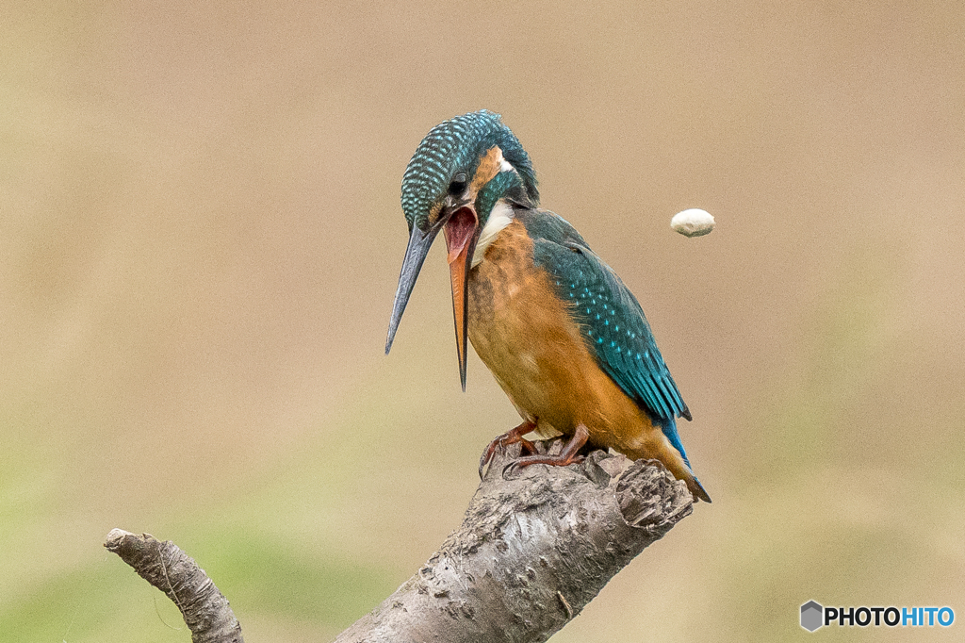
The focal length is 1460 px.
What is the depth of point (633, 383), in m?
0.384
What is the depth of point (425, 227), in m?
0.353
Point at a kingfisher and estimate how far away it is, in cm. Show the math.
Position in the image: (535, 304)
Edges: (426, 135), (704, 500)
Span in pixels = √((704 - 426)² + (500 - 135)²) = 459 px
True span ≈ 11.8 cm
Depth = focal length × true span / span in pixels = 1460 × 11.8 / 459 = 37.5 cm
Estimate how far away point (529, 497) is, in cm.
33.4
